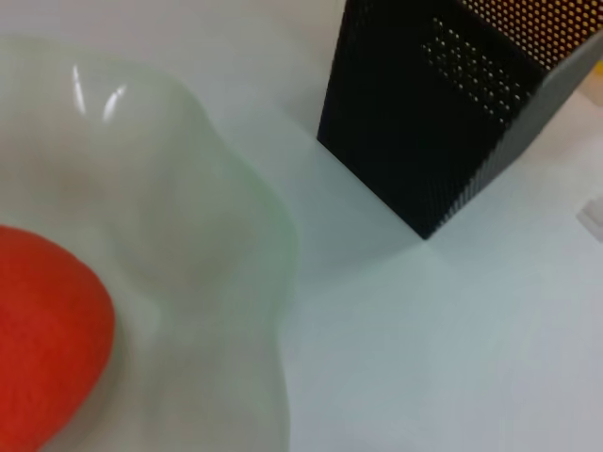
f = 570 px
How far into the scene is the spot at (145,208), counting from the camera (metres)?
Approximately 0.24 metres.
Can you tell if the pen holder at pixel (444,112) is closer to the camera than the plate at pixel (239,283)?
yes
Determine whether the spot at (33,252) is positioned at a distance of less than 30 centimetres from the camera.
yes
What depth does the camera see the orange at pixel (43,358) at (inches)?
6 inches, roughly.
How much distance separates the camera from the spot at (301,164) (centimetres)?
Depth: 26 centimetres.
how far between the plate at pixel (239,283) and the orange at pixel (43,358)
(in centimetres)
The distance is about 8 centimetres.
